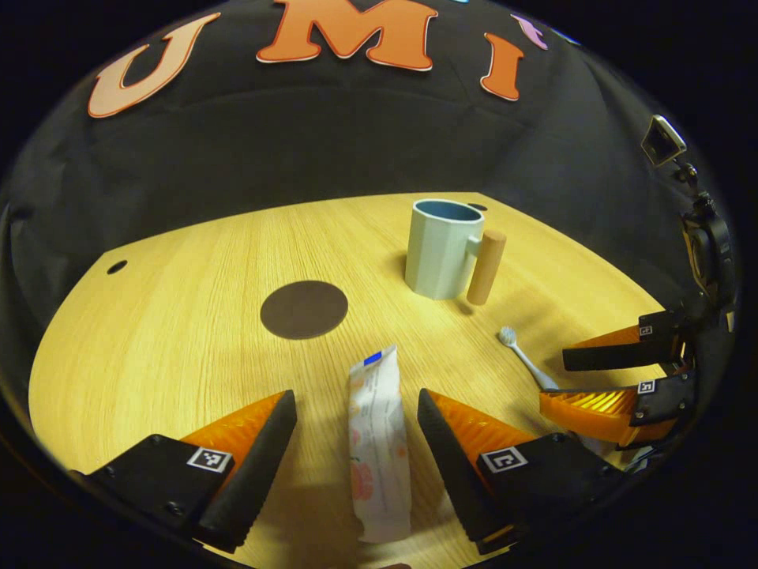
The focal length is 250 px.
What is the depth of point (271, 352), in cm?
21.9
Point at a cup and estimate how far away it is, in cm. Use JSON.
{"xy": [441, 247], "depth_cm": 22.4}
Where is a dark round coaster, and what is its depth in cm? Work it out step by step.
Location: (304, 308)
Endpoints: (260, 309), (347, 309)
Span in the image = 347 - 260 = 87 px
Physical span ≈ 9.5 cm
Distance from the camera = focal length · physical span / span in the image = 250 · 9.5 / 87 = 27.3 cm
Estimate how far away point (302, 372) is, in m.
0.202
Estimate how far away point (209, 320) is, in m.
0.251
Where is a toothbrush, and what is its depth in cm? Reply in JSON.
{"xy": [524, 356], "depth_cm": 19.7}
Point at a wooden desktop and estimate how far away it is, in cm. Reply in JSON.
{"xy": [167, 347], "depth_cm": 21.4}
